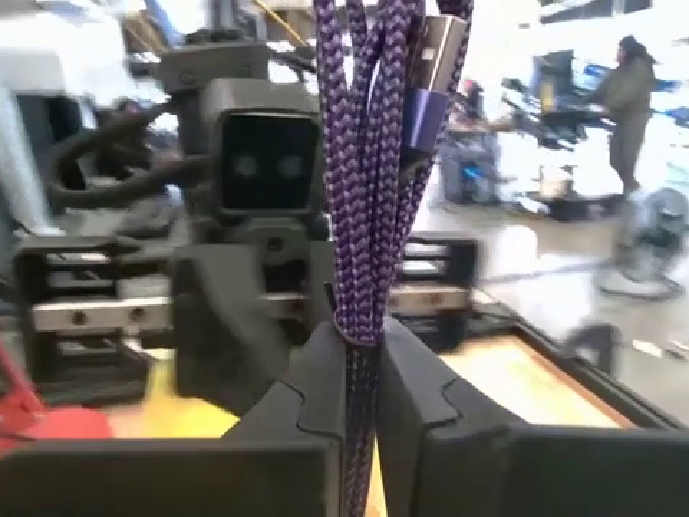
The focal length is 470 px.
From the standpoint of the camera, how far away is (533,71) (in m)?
4.36

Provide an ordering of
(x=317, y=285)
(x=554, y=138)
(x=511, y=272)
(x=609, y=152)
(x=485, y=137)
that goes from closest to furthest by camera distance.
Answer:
(x=317, y=285) → (x=511, y=272) → (x=609, y=152) → (x=554, y=138) → (x=485, y=137)

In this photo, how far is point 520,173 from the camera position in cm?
456.5

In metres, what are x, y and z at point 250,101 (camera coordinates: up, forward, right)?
(0.062, 0.180, -0.037)

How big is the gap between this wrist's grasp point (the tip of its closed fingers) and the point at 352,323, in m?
0.02

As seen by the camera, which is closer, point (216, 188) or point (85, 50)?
point (216, 188)

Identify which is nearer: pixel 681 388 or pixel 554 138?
pixel 681 388

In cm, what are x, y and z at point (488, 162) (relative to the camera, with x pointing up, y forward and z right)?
(94.6, 475.2, 141.6)

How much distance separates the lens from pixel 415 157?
0.304ft

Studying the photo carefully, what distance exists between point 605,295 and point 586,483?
122.03 inches

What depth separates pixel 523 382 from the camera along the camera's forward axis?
1.936 feet

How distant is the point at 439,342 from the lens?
226mm

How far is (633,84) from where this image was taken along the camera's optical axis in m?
3.71

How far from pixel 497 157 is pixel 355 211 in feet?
16.17

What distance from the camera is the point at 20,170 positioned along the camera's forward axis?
13.707 ft

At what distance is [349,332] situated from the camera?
0.318ft

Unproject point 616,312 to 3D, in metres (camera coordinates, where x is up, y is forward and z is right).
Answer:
(-0.285, 2.569, 1.429)

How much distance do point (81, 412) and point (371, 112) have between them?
583mm

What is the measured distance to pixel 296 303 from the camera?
181 mm

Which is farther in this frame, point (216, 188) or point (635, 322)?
point (635, 322)

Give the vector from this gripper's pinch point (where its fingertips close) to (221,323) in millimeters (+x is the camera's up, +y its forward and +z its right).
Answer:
(-2, 37, -41)

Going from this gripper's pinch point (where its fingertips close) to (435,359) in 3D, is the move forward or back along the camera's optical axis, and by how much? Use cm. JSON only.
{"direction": "back", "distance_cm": 2.5}

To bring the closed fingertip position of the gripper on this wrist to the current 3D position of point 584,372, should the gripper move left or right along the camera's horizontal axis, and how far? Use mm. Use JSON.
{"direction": "right", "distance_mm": 286}

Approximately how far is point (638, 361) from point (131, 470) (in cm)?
248.0

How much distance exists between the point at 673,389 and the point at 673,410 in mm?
142

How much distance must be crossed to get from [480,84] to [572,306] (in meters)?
2.84

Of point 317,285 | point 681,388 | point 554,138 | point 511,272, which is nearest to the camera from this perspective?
point 317,285
